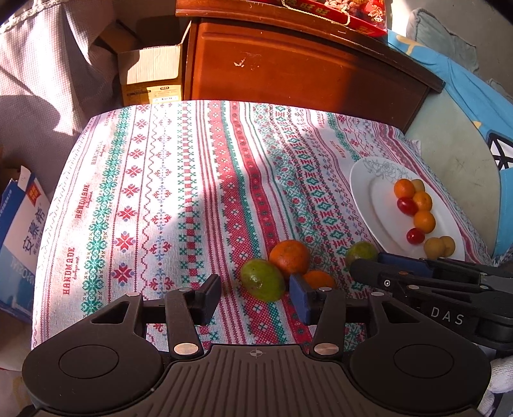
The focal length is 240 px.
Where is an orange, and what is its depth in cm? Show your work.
Position in the image: (289, 257)
Edges: (278, 243), (306, 273)
Size in the image = sqrt((306 - 278)**2 + (273 - 243)**2) = 41 px
Actual size ~ 3.1 cm
Distance = focal length * actual size / size in the image = 240 * 3.1 / 41 = 18.1 cm
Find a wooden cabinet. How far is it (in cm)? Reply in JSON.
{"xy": [289, 71], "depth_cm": 30.1}
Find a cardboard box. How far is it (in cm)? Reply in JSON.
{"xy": [151, 77], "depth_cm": 36.0}
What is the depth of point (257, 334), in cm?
15.6
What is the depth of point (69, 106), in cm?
28.3
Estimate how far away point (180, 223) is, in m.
0.191
